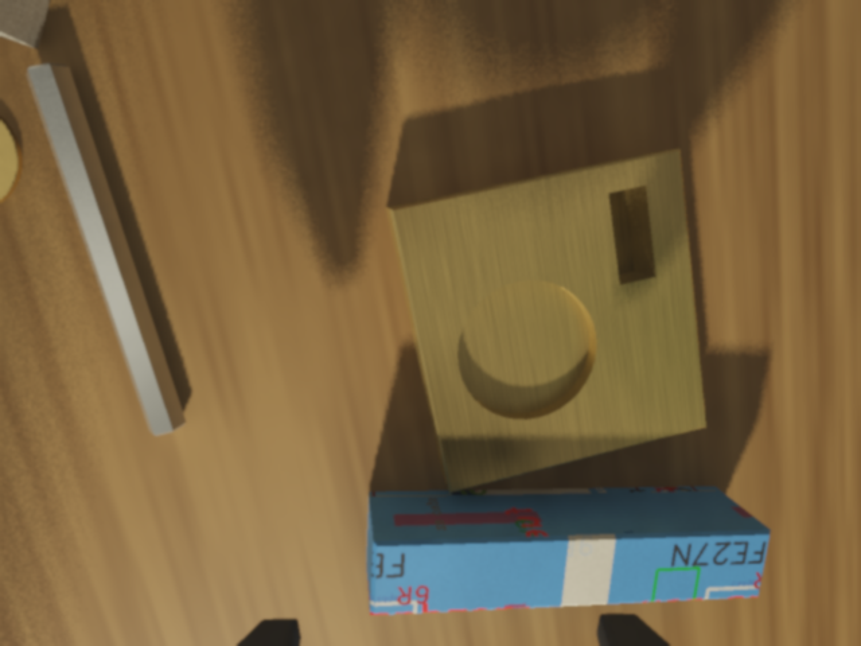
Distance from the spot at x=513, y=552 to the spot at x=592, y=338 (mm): 50
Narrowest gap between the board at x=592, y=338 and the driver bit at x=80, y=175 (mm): 53
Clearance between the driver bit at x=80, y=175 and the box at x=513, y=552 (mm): 45
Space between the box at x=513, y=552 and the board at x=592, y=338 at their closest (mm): 5
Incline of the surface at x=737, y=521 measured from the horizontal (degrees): 90
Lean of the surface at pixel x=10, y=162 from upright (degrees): 88
